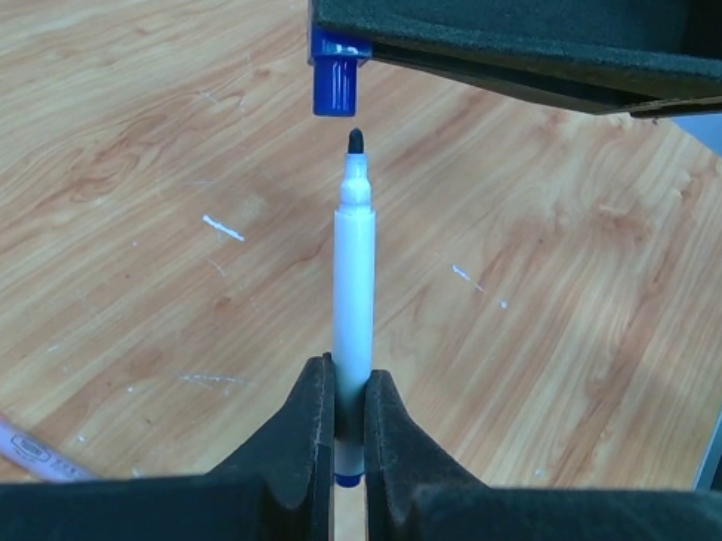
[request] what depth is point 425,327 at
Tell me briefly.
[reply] Depth: 32.7 centimetres.
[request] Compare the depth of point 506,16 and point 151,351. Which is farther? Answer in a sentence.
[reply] Point 151,351 is further.
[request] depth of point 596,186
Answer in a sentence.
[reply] That's 43.8 centimetres.
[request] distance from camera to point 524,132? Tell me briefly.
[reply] About 44.8 centimetres.
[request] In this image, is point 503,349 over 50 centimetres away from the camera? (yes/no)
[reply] No
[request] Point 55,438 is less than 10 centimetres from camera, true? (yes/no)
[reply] No
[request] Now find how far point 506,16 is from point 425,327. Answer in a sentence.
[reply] It's about 23.1 centimetres.
